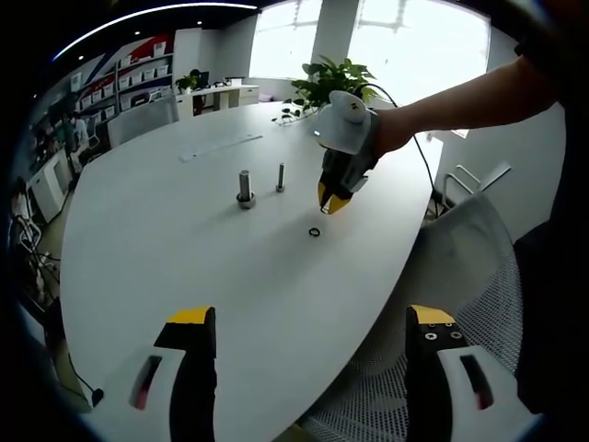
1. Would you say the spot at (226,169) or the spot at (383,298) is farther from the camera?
the spot at (226,169)
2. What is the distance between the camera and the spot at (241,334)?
roughly 18.4 cm
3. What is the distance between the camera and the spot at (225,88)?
roughly 230.9 cm
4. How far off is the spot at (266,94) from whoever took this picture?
roughly 302.9 cm
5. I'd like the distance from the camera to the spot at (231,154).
roughly 49.6 cm
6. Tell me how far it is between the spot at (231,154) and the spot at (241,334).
roughly 46.9 cm
